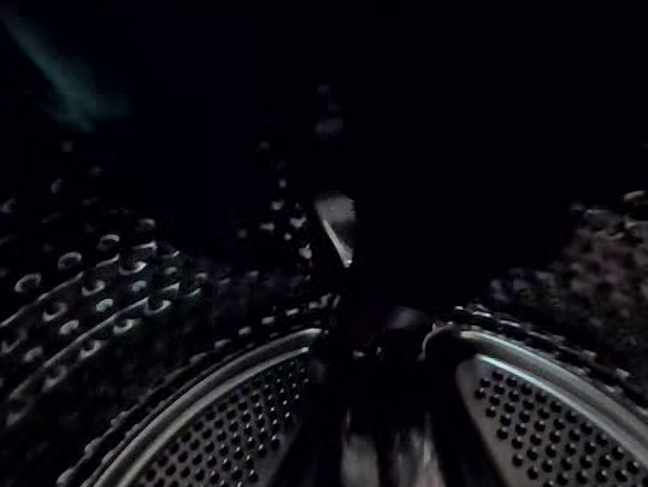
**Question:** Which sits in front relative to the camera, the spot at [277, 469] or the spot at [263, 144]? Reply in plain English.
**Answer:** Closer: the spot at [263, 144]

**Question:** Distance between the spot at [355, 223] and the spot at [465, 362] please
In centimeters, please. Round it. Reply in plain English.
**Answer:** Approximately 5 cm.

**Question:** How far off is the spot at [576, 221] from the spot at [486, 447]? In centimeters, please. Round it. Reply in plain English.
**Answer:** It comes to 6 cm.

